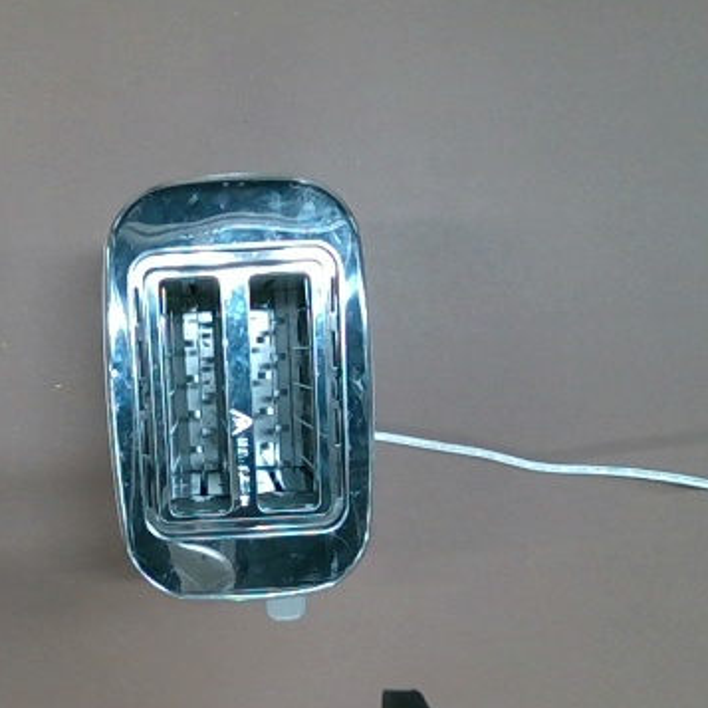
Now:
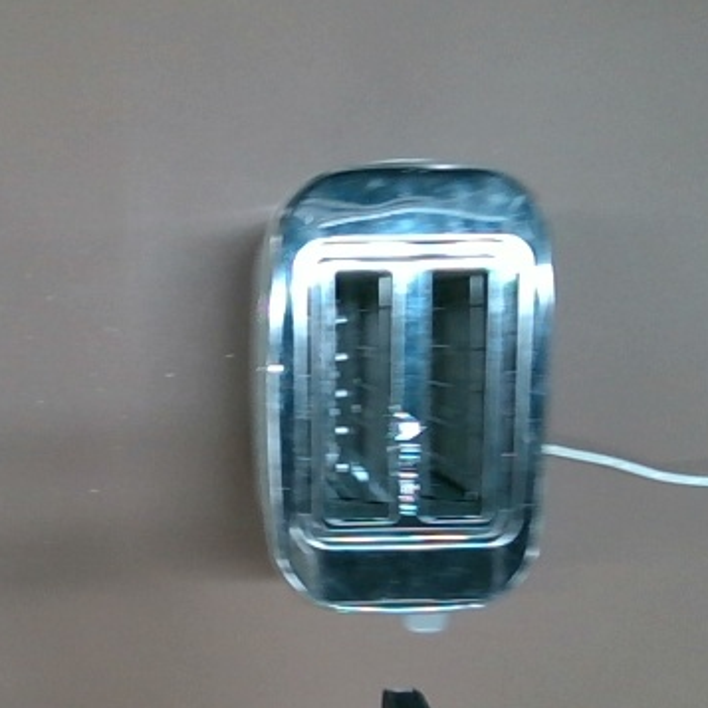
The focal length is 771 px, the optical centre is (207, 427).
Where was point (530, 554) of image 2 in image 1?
[366, 538]
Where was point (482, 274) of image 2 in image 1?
[306, 278]
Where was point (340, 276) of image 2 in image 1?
[167, 284]
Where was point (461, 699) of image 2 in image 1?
[355, 688]
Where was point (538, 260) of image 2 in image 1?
[349, 263]
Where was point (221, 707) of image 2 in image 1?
[124, 704]
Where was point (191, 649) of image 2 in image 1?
[92, 649]
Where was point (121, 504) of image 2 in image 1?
[19, 511]
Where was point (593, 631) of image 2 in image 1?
[479, 617]
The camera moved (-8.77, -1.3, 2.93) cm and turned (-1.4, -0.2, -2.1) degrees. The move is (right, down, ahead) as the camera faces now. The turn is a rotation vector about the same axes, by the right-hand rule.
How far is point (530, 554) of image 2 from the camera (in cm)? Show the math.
In image 1: (366, 538)
Lens distortion: small
With the camera's turn undone = (366, 538) rotated by (1.4, 0.2, 2.1) degrees = (364, 525)
Shift in x = 364 - 530 = -166 px
Pixels from centre = 364 - 207 = 157 px
Depth = (focal length × move right - pixels from centre × move ahead) / shift = (771 × (-8.77) - 157 × 2.93) / (-166) = (-6761.67 - 460.01) / (-166) = -7221.68 / (-166) = 43.5 cm
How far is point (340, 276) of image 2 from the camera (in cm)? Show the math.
In image 1: (167, 284)
Lens distortion: small
With the camera's turn undone = (167, 284) rotated by (1.4, 0.2, 2.1) degrees = (175, 263)
Shift in x = 175 - 340 = -165 px
Pixels from centre = 175 - 207 = -32 px
Depth = (focal length × move right - pixels from centre × move ahead) / shift = (771 × (-8.77) - (-32) × 2.93) / (-165) = (-6761.67 - (-93.76)) / (-165) = -6667.91 / (-165) = 40.4 cm
